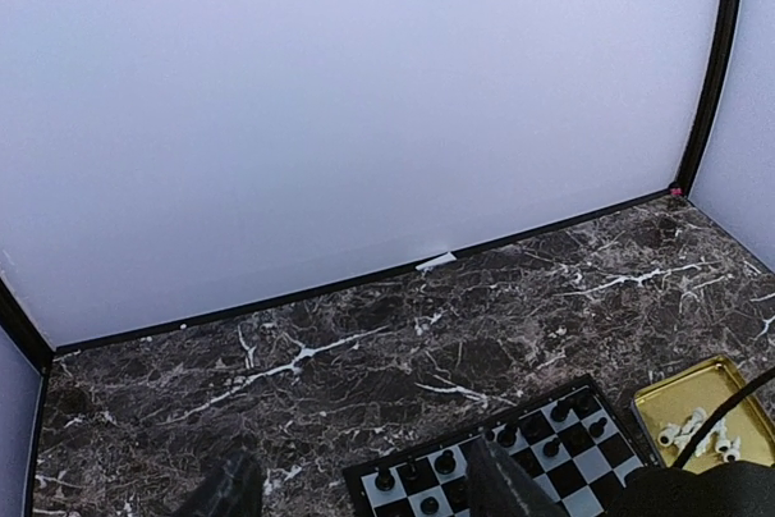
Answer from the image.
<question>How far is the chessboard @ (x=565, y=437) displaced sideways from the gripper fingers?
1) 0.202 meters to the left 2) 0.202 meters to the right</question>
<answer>2) 0.202 meters to the right</answer>
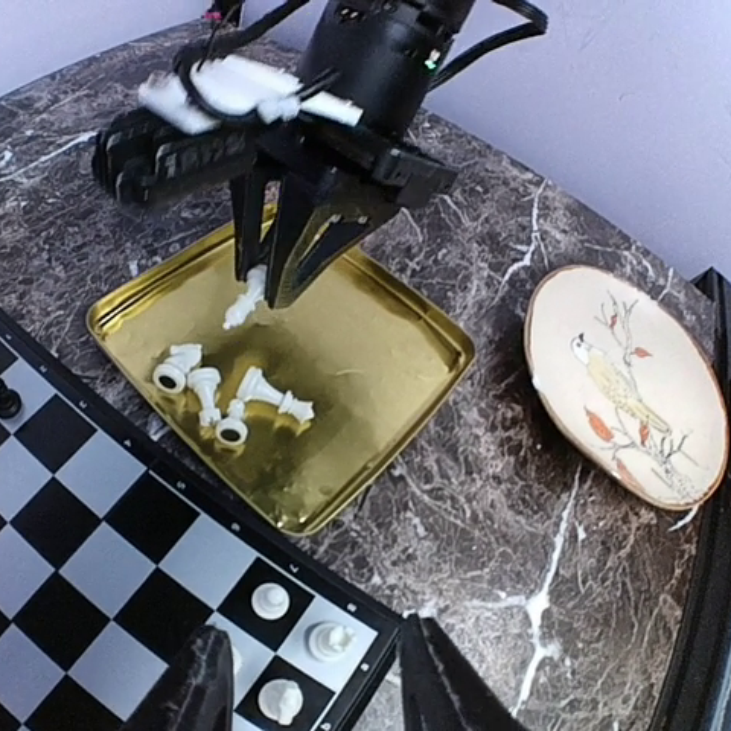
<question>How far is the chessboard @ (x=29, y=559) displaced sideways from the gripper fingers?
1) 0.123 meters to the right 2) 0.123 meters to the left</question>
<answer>2) 0.123 meters to the left</answer>
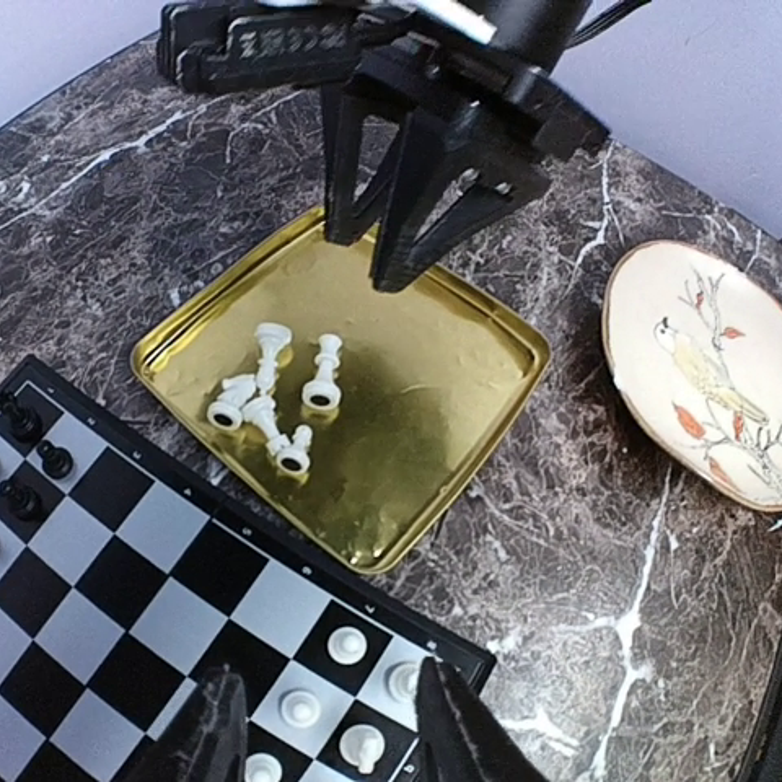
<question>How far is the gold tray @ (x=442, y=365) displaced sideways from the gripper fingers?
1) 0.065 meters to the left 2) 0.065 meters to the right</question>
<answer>2) 0.065 meters to the right</answer>
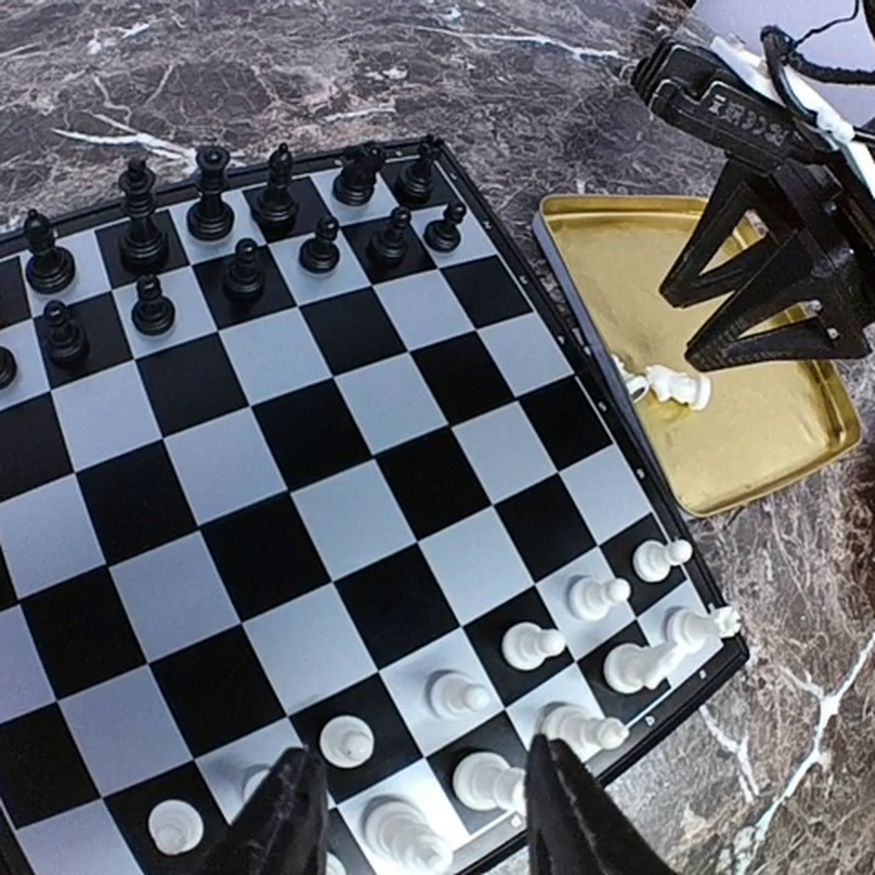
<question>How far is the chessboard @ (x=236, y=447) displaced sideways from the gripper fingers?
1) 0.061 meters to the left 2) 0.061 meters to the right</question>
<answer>1) 0.061 meters to the left</answer>
